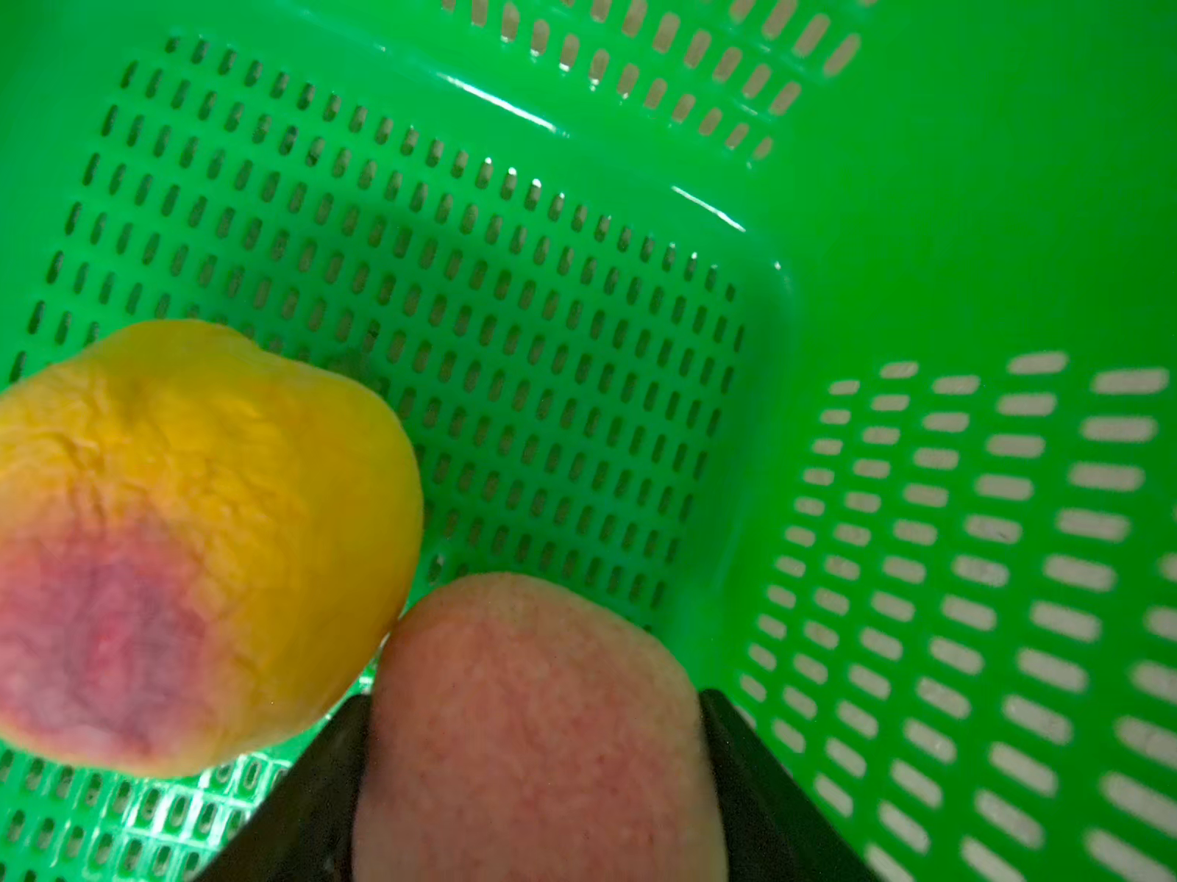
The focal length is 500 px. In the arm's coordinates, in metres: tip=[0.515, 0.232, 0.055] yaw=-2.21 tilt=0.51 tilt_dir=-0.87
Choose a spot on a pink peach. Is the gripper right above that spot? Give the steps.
Pink peach: pixel (539, 727)
Going straight down, the gripper lands at: (534, 721)
Gap right in the picture: about -0.004 m
Gap up in the picture: about 0.013 m
Picture right, in the arm's axes = (cos(yaw), sin(yaw)) = (cos(-2.21), sin(-2.21)) = (-0.597, -0.803)
Picture up, in the arm's axes = (-sin(yaw), cos(yaw)) = (0.803, -0.597)
Move = gap right * picture right + gap up * picture up = -0.004 * (-0.597, -0.803) + 0.013 * (0.803, -0.597) = (0.013, -0.005) m
New position = tip + move = (0.515, 0.232) + (0.013, -0.005) = (0.528, 0.227) m
Length of the move = sqrt(0.013^2 + (-0.005)^2) = 0.014 m
Lined up (within 0.02 m)? 0.014 < 0.02, so yes
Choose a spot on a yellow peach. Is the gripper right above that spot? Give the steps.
Yellow peach: pixel (156, 536)
Going straight down, the gripper lands at: (534, 721)
Gap right in the picture: about -0.051 m
Gap up in the picture: about 0.038 m
Picture right, in the arm's axes = (cos(yaw), sin(yaw)) = (cos(-2.21), sin(-2.21)) = (-0.597, -0.803)
Picture up, in the arm's axes = (-sin(yaw), cos(yaw)) = (0.803, -0.597)
Move = gap right * picture right + gap up * picture up = -0.051 * (-0.597, -0.803) + 0.038 * (0.803, -0.597) = (0.061, 0.018) m
New position = tip + move = (0.515, 0.232) + (0.061, 0.018) = (0.576, 0.250) m
Length of the move = sqrt(0.061^2 + 0.018^2) = 0.064 m
Lined up (within 0.02 m)? 0.064 >= 0.02, so no
